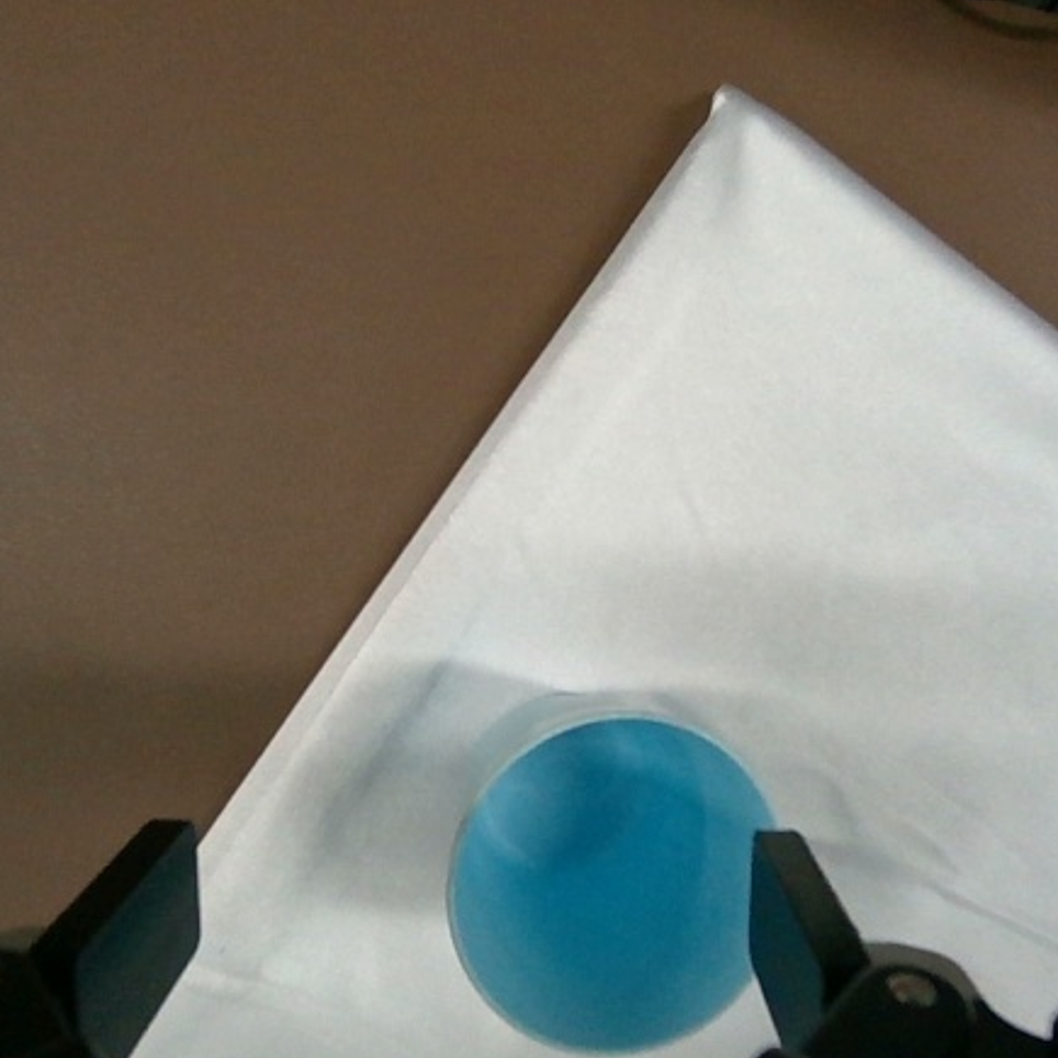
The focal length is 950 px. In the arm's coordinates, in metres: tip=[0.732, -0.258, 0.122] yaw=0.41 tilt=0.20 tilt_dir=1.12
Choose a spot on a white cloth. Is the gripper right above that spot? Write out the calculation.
White cloth: pixel (806, 492)
Spot straight below the gripper: (440, 740)
Error right in the picture ≈ 0.118 m
Error up in the picture ≈ 0.074 m
Picture right, in the arm's axes = (cos(yaw), sin(yaw)) = (cos(0.41), sin(0.41)) = (0.917, 0.399)
Picture up, in the arm's axes = (-sin(yaw), cos(yaw)) = (-0.399, 0.917)
Move = error right × picture right + error up × picture up = 0.118 × (0.917, 0.399) + 0.074 × (-0.399, 0.917) = (0.079, 0.115) m
Goal = tip + move = (0.732, -0.258) + (0.079, 0.115) = (0.811, -0.143) m
Length of the move = √(0.079² + 0.115²) = 0.140 m
Lined up (within 0.02 m)? 0.140 ≥ 0.02, so no
